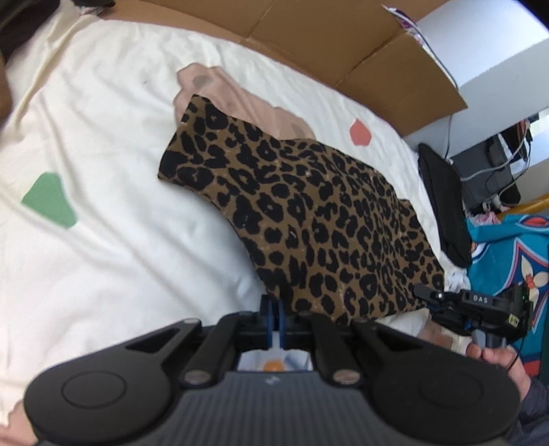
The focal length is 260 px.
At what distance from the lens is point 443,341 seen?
0.38 m

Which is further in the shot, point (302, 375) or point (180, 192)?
point (180, 192)

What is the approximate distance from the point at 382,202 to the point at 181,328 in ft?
1.12

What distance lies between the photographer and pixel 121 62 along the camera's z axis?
0.20m

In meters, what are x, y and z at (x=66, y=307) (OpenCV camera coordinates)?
(-0.148, 0.045, 0.135)

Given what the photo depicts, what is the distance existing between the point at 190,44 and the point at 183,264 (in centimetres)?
32.1

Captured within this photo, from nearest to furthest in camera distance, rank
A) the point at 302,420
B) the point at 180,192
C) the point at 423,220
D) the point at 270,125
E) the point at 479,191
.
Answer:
the point at 302,420 < the point at 180,192 < the point at 270,125 < the point at 423,220 < the point at 479,191

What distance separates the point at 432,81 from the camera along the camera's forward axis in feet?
1.24

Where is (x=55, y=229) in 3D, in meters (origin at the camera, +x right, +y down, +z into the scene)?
(-0.166, -0.011, 0.141)

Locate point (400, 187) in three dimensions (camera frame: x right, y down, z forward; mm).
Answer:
(259, -114, 456)

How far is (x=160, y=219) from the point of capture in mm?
196

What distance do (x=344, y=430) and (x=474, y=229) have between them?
82.3cm

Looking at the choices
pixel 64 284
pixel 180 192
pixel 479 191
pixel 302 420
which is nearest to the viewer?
pixel 302 420

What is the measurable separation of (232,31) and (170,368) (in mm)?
563

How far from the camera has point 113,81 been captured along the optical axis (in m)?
0.19

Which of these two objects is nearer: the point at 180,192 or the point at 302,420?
the point at 302,420

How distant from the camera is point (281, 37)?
0.38 meters

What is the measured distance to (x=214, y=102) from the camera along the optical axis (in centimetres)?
26.1

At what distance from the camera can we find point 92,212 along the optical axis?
6.43 inches

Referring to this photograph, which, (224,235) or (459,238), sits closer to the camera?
(224,235)

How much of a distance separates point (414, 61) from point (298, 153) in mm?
370

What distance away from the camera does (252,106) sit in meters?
0.29

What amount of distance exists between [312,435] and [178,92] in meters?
0.31
